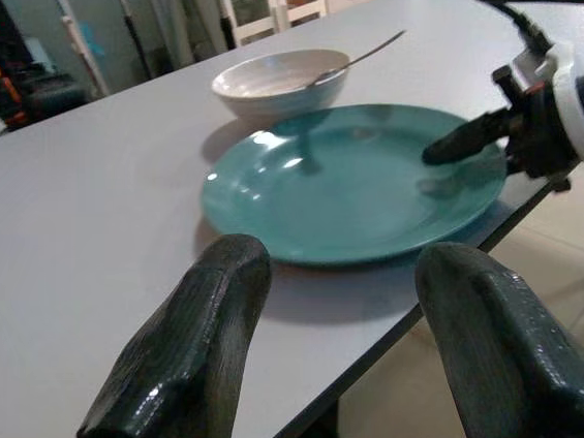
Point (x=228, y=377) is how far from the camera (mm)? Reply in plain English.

Somewhere near 72 mm.

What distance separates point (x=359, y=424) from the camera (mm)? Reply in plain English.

It's roughly 827 mm from the lens.

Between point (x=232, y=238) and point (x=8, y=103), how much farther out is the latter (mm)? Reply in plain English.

Roughly 692 mm.

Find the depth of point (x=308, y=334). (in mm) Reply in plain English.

Approximately 238 mm.

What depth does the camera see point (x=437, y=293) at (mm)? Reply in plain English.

91 mm, roughly.

